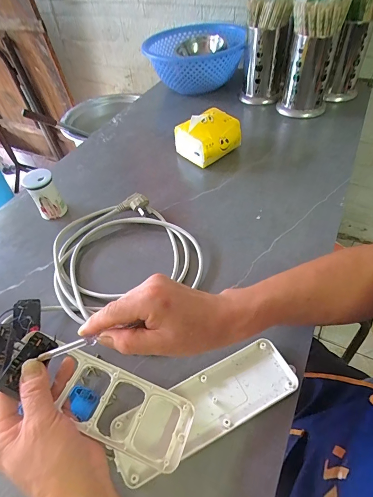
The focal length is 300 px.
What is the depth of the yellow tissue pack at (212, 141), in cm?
64.3
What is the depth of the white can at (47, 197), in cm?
54.4
